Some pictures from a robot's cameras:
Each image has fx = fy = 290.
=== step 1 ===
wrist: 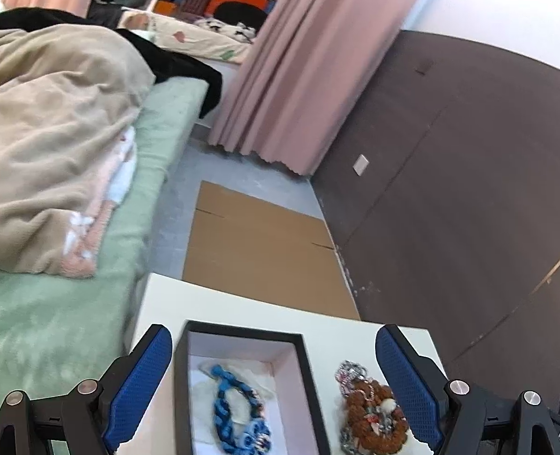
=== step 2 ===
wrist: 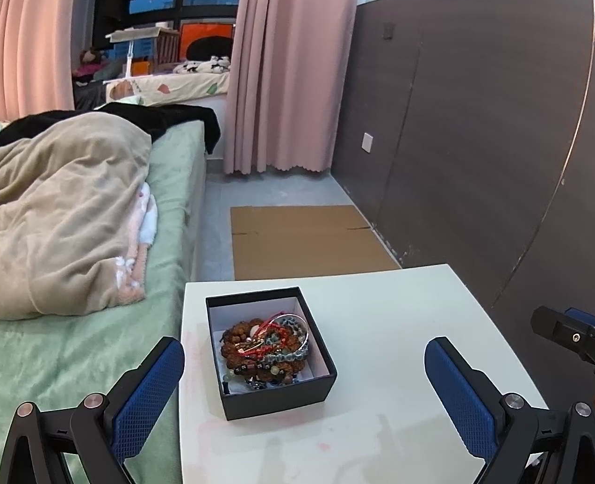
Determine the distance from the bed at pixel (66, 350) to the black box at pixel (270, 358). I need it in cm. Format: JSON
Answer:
{"value_cm": 26.3}
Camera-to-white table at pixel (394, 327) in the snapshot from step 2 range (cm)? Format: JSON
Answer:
{"value_cm": 35.3}
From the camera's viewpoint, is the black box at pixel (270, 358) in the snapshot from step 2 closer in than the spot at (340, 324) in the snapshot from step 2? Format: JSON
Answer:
{"value": true}
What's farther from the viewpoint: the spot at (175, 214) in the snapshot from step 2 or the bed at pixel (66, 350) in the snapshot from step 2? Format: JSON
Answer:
{"value": "spot at (175, 214) in the snapshot from step 2"}
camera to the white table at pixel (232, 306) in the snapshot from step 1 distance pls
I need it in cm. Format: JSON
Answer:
{"value_cm": 30.4}
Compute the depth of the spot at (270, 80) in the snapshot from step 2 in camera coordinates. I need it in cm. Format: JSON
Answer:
{"value_cm": 140.4}
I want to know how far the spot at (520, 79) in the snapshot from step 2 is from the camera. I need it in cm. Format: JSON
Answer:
{"value_cm": 51.3}
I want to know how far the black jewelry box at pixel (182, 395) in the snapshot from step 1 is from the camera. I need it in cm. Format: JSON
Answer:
{"value_cm": 16.7}
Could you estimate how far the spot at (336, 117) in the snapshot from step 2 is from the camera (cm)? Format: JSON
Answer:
{"value_cm": 164.5}
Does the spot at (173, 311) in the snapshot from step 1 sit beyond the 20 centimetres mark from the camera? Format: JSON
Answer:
{"value": true}
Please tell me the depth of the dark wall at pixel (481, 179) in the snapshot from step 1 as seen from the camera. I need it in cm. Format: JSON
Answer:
{"value_cm": 74.2}
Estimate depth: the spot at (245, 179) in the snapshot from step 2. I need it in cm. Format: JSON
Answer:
{"value_cm": 174.6}
